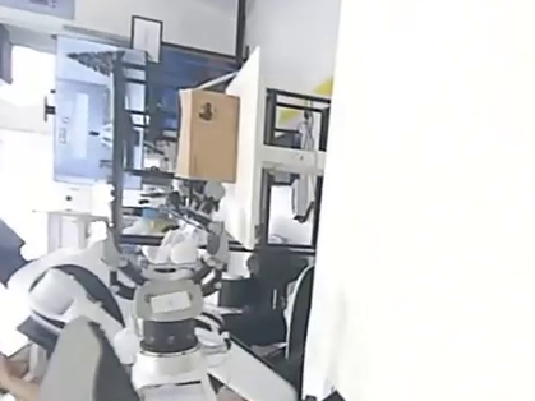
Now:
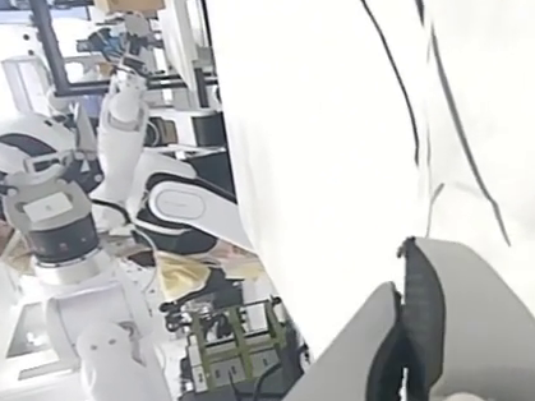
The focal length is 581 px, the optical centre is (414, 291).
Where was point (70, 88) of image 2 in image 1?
[122, 237]
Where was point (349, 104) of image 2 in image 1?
[531, 223]
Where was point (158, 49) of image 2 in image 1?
[213, 219]
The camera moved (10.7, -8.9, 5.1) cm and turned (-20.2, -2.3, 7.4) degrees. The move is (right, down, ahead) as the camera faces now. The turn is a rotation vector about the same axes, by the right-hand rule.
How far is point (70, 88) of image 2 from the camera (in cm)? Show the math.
Match in image 1: (122, 237)
Lens distortion: too large to triangulate
Depth ≈ 229.1 cm
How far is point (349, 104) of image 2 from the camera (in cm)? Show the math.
Match in image 1: (531, 223)
Lens distortion: small
Corrected for the turn = (531, 223) rotated by (20.2, 2.3, -7.4) degrees = (546, -24)
Disparity in x = 546 − 349 = 197 px
Pixels from centre = 546 − 414 = 132 px
Depth = (focal length × move right − pixels from centre × move ahead) / disparity = (581 × 10.7 − 132 × 5.1) / 197 = (6216.7 − 673.2) / 197 = 5543.5 / 197 = 28.1 cm
